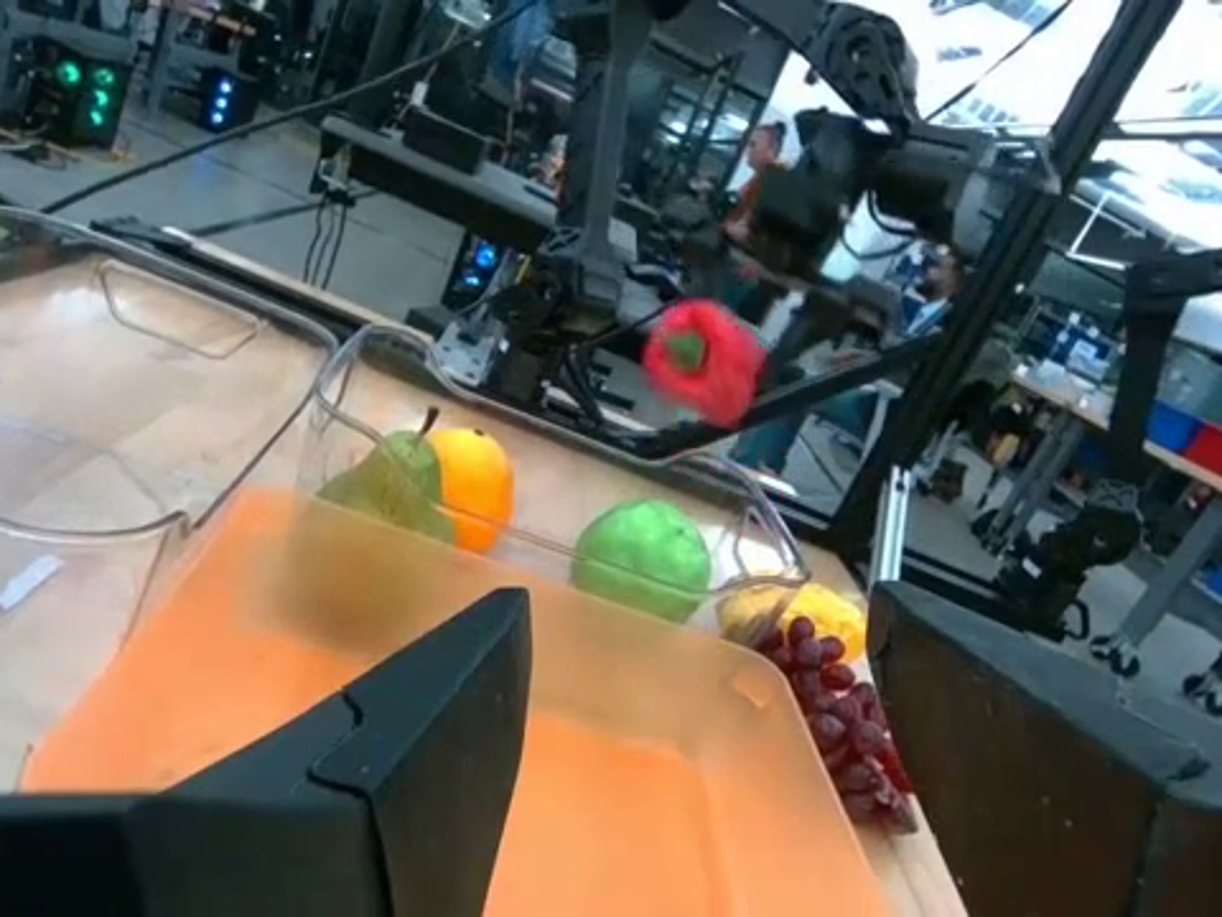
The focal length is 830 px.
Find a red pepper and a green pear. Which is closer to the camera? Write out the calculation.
Red pepper: at (703, 352), depth: about 48.4 cm
Green pear: at (388, 487), depth: about 36.7 cm
Compare the depths: 36.7 < 48.4
Closer: green pear
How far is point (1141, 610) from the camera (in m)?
3.394
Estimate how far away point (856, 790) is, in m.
0.420
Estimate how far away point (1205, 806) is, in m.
0.053
